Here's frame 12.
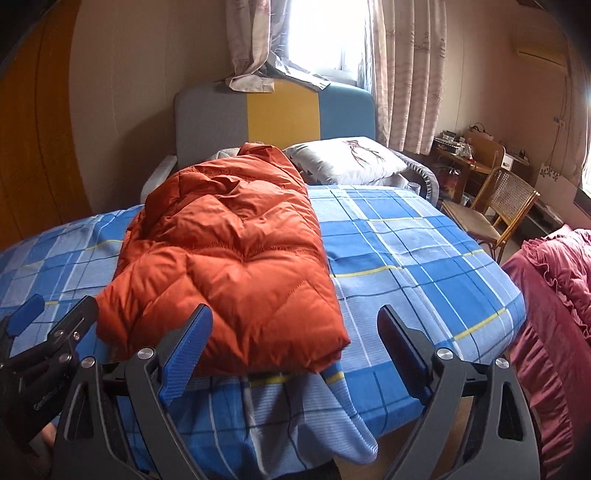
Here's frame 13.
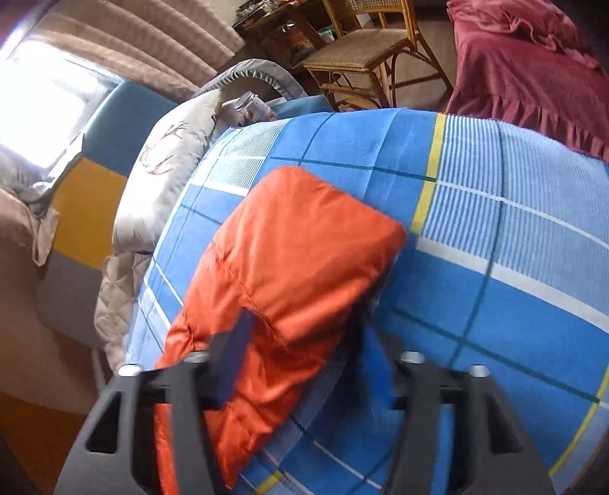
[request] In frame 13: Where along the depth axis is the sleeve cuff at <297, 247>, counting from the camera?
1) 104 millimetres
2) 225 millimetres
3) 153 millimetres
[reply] 1
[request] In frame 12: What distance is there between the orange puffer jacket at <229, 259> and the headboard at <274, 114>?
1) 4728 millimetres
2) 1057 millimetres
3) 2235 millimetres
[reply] 2
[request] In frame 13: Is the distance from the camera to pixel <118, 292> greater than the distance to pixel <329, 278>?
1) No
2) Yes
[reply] 2
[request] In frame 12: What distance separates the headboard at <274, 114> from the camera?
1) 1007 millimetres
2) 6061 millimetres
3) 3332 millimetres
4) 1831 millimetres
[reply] 1
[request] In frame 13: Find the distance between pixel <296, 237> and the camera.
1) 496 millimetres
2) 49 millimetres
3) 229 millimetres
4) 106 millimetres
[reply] 4
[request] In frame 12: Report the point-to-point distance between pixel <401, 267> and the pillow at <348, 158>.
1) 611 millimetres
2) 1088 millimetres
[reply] 1
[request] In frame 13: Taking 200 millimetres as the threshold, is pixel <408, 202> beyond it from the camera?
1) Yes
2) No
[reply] 2
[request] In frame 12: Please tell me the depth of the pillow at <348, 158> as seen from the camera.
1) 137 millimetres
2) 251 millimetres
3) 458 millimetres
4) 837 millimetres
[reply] 4
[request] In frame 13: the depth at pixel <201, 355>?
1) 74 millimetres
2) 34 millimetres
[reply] 1
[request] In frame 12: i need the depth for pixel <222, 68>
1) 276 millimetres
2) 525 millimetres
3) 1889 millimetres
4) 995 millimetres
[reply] 4
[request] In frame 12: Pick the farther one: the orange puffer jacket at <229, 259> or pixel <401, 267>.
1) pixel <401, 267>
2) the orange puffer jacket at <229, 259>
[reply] 1
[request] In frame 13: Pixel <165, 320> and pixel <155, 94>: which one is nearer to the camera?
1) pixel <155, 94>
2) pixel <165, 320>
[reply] 2
